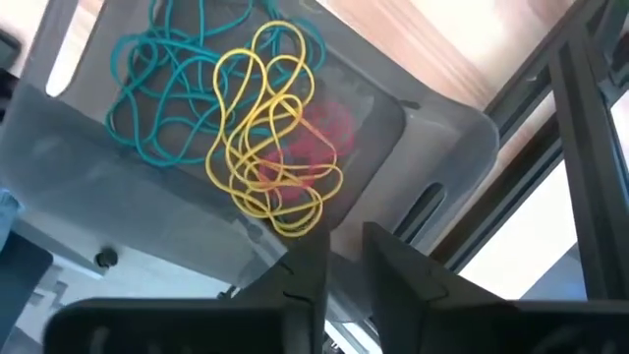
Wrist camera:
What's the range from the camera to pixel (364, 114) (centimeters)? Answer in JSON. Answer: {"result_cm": 23.0}
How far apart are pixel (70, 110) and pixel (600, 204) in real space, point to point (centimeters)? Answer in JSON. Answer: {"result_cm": 29.5}
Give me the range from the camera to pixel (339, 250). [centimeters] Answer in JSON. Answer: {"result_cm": 26.5}
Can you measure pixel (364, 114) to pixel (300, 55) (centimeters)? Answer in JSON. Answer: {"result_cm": 6.1}
